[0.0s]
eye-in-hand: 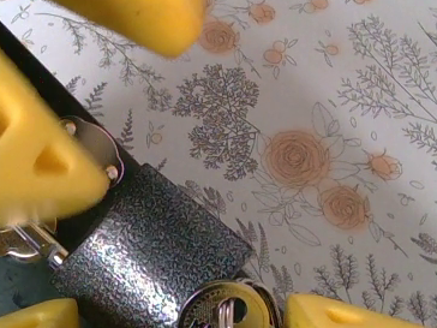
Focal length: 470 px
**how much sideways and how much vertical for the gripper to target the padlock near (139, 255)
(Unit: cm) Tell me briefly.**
0.9 cm left and 0.6 cm up in the gripper frame.

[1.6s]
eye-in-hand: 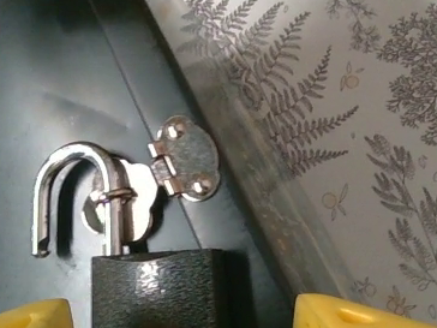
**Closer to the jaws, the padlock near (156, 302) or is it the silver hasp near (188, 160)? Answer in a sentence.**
My pick is the padlock.

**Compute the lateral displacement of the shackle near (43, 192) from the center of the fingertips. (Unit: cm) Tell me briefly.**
Looks like 3.7 cm left.

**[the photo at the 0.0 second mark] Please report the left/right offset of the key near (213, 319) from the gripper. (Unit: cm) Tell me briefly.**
0.6 cm right to line up with the key near (213, 319).

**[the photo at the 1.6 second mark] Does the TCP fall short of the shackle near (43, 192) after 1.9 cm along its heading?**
Yes

